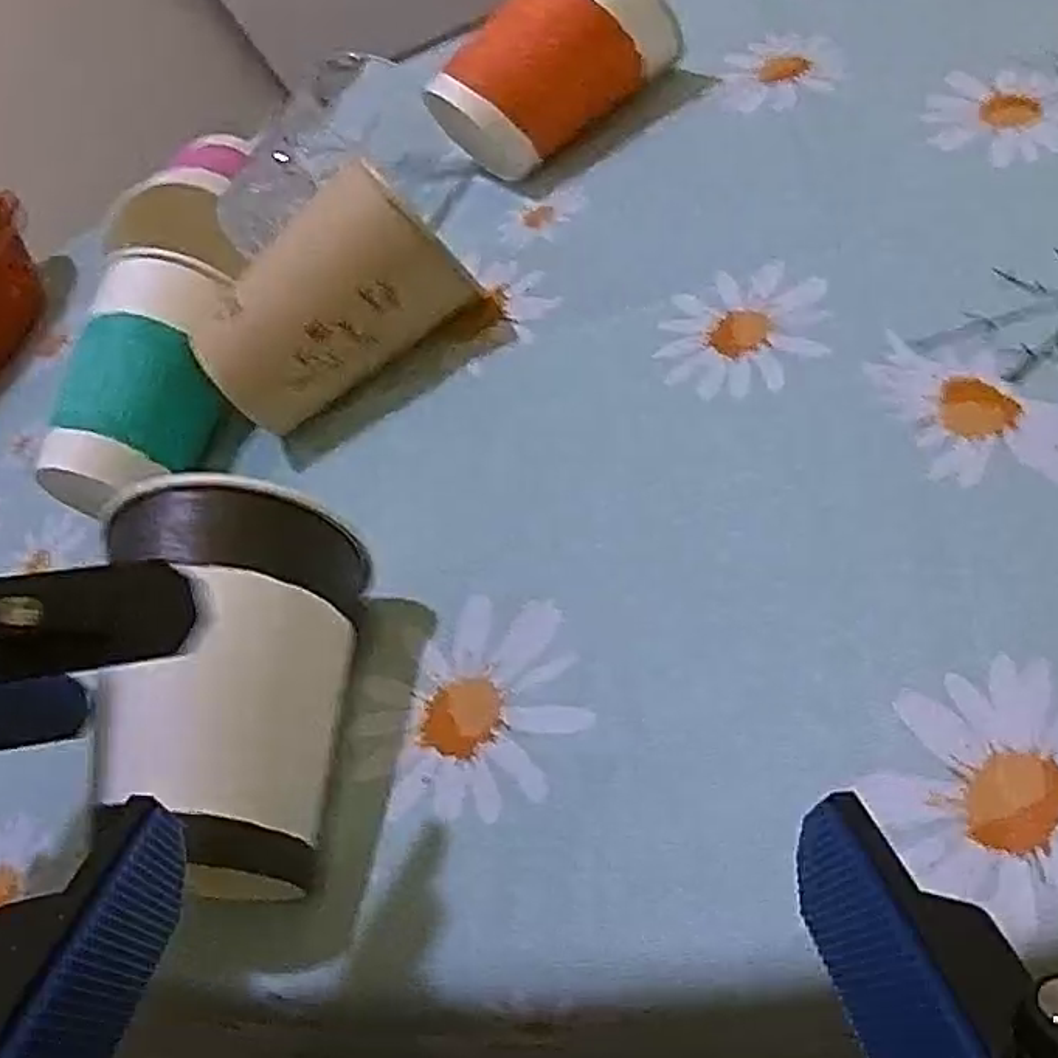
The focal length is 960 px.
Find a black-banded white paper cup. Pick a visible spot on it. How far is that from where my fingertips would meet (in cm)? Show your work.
Where the fingertips would meet: pixel (491, 831), depth ≈ 12.9 cm
Black-banded white paper cup: pixel (224, 729), depth ≈ 20.7 cm
Forward = object depth - fingertip depth = 20.7 - 12.9 = 7.8 cm
Right of the fingertips ≈ -5.9 cm
Down from the fingertips ≈ 0.0 cm
Distance = sqrt(forward^2 + right^2 + down^2) = sqrt(7.8^2 + (-5.9)^2 + 0.0^2) = 9.8 cm
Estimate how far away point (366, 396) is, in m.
0.335
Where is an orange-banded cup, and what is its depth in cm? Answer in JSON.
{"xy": [585, 30], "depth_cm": 32.0}
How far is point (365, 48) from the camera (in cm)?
156.1
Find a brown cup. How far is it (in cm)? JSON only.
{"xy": [352, 281], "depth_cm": 29.2}
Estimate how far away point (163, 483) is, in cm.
22.3
